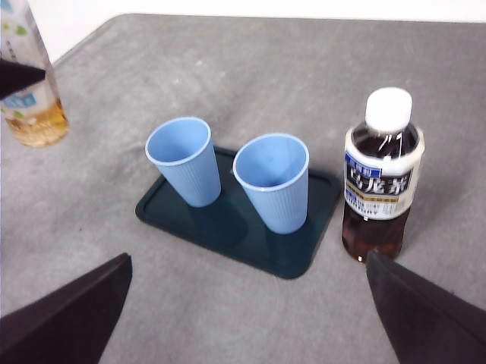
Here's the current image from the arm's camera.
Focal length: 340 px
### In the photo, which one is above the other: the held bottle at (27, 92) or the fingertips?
the held bottle at (27, 92)

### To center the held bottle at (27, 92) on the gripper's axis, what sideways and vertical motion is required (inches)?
7.4 in left; 1.5 in up

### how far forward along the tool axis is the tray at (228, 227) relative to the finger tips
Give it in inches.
about 11.5 in

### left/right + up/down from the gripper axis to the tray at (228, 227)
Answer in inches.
1.1 in left; 5.8 in down

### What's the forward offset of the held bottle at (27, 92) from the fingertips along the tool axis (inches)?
about 7.6 in

